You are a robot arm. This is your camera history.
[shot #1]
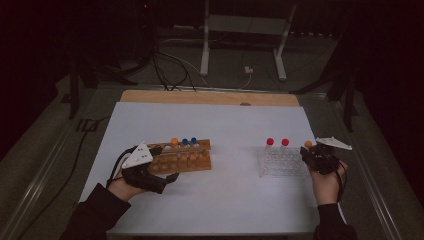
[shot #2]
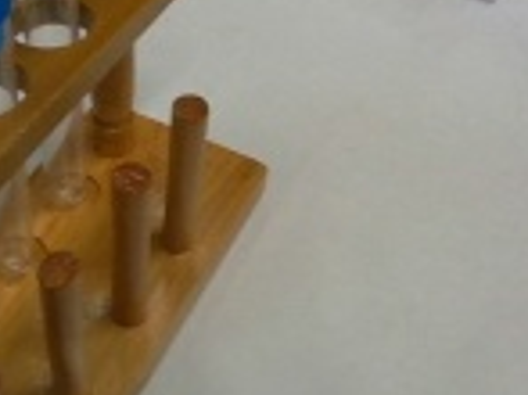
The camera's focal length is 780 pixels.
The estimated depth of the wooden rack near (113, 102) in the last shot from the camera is 24.2 cm.
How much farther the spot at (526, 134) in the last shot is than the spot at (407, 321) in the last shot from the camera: 6.4 cm.
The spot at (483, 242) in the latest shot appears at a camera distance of 27.6 cm.
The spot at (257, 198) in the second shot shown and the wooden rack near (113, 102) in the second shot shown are 6.1 cm apart.
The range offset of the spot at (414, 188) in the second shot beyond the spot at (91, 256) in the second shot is 5.7 cm.
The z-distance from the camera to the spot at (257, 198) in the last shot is 26.9 cm.
